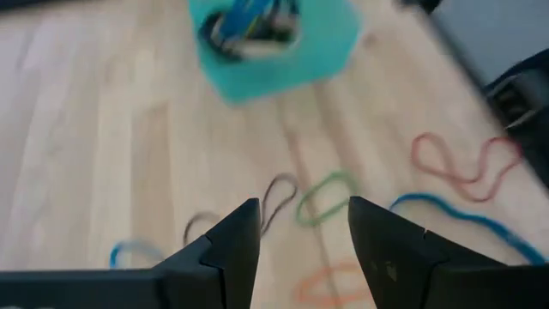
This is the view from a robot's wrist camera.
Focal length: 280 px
Operator: For the spot at pixel (x=457, y=219) and the spot at pixel (x=253, y=236), how much farther from the camera is the first? Report lengths in centimeters.
Robot: 17.9 centimetres
Operator: Depth reading at the spot at pixel (x=518, y=102)? Report lengths in centimeters.
Robot: 27.5 centimetres
Operator: What is the direct line distance between the spot at pixel (x=28, y=116) and the spot at pixel (x=253, y=236)? Report lengths in centimeters.
Robot: 44.4 centimetres
Operator: What is the depth value of the spot at pixel (x=364, y=87)? Report lengths in centimeters.
Robot: 34.6 centimetres
